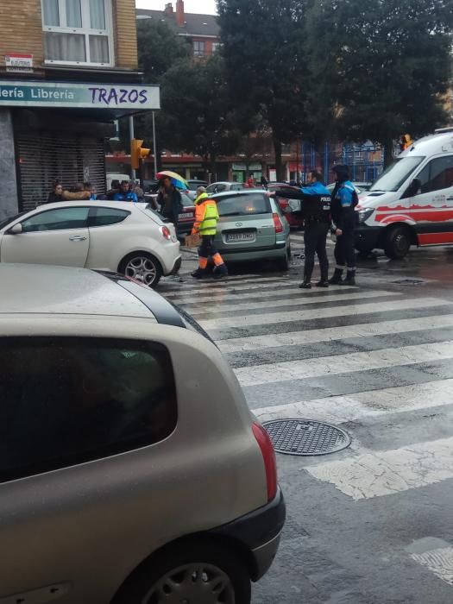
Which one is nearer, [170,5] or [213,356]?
[213,356]

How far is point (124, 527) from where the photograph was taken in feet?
8.14

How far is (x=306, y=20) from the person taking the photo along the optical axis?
117 ft

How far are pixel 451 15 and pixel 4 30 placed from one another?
20.8 metres

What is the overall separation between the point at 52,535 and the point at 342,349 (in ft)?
18.3

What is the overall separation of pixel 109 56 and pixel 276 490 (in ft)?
60.1

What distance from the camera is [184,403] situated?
2.68 meters

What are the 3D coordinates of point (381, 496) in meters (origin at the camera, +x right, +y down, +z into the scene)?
(0.92, 1.15, 4.21)

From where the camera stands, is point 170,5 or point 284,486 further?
point 170,5

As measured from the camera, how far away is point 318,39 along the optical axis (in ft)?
108

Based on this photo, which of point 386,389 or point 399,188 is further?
point 399,188

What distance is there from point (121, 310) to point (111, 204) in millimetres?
9379

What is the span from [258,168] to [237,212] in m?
59.5

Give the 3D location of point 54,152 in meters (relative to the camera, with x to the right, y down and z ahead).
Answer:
(-4.79, -4.18, 19.86)

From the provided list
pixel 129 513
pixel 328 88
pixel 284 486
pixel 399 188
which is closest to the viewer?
pixel 129 513

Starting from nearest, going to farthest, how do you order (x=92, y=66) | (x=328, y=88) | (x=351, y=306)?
(x=351, y=306) < (x=92, y=66) < (x=328, y=88)

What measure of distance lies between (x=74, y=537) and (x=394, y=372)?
481cm

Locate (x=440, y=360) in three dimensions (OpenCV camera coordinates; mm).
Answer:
(2132, 580, 7094)

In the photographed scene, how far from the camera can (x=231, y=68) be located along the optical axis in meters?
43.6

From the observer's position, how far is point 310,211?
11.3 meters

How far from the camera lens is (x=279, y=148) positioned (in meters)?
44.1

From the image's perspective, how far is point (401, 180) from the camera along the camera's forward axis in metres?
15.5

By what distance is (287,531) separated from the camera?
3857 millimetres
